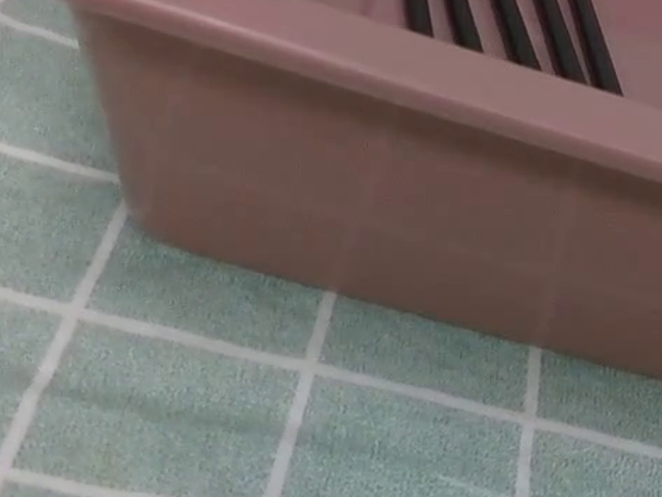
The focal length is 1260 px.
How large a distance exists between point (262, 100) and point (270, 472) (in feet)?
0.234

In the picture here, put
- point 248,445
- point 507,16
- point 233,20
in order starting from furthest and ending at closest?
point 507,16, point 248,445, point 233,20

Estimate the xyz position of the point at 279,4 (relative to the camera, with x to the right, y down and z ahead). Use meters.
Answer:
(-0.008, -0.037, 0.196)

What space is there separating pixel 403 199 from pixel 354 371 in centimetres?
4.5

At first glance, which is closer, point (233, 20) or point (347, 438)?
point (233, 20)

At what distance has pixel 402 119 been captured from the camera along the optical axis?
20.9 centimetres

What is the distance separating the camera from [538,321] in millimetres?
261

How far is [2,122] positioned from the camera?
29.0cm

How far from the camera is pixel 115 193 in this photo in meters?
0.281

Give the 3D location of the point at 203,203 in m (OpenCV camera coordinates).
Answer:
(-0.024, -0.009, 0.251)

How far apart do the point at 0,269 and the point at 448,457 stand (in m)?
0.095

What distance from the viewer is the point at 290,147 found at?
0.226m

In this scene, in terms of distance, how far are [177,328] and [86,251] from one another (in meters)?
0.026

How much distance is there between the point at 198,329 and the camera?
0.260m

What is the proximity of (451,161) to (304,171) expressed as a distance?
29 mm

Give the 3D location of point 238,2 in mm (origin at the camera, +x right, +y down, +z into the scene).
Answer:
(-13, -37, 194)

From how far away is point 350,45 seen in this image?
194mm

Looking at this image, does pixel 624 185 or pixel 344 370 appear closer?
pixel 624 185

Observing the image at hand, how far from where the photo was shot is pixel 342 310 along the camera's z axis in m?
0.270

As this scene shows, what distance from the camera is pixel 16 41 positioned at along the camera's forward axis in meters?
0.308

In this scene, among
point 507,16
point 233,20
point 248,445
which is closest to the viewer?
point 233,20

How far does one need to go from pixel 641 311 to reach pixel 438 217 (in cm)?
4.7
